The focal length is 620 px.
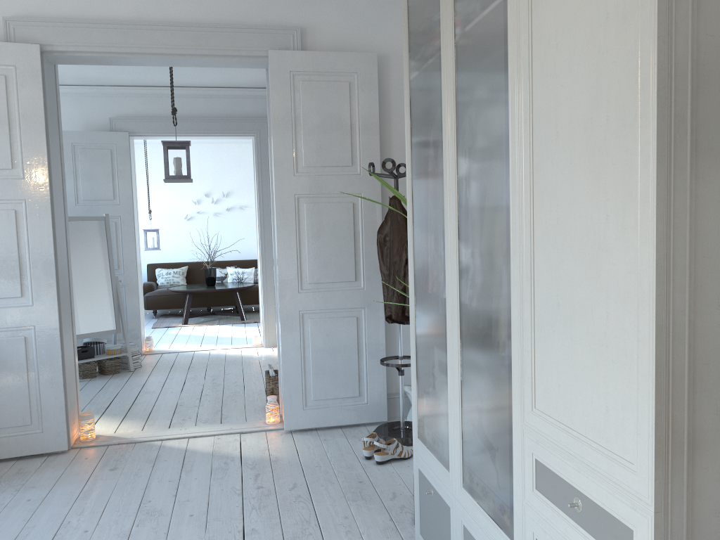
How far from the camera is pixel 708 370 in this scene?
40.3 inches

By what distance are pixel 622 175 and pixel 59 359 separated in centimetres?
343

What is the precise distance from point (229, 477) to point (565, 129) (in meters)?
2.62

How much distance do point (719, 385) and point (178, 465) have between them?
9.84ft

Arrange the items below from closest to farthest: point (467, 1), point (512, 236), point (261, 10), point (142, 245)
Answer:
1. point (512, 236)
2. point (261, 10)
3. point (467, 1)
4. point (142, 245)

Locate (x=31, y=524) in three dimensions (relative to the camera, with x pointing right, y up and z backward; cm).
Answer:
(-145, -108, -276)

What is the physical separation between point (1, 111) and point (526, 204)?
320 cm

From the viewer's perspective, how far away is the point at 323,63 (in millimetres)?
3789

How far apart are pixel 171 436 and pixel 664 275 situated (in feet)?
11.5

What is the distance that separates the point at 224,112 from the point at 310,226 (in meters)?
3.41

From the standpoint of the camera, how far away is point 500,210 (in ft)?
12.1

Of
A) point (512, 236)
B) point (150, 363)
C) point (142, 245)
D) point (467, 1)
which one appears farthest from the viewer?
point (142, 245)

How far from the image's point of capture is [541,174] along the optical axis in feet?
4.42

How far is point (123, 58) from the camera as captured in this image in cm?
368

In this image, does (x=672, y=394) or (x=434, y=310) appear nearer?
(x=672, y=394)

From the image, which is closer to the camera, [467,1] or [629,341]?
[629,341]

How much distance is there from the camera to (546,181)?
1324 millimetres

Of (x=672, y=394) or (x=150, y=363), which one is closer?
(x=672, y=394)

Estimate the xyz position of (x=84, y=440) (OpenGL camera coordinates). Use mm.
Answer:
(-1692, -978, -3832)

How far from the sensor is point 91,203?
20.9ft

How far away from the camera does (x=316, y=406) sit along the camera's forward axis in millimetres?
3935

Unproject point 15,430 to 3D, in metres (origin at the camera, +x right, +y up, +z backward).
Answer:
(-1.97, -0.85, -3.57)

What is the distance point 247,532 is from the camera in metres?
2.62
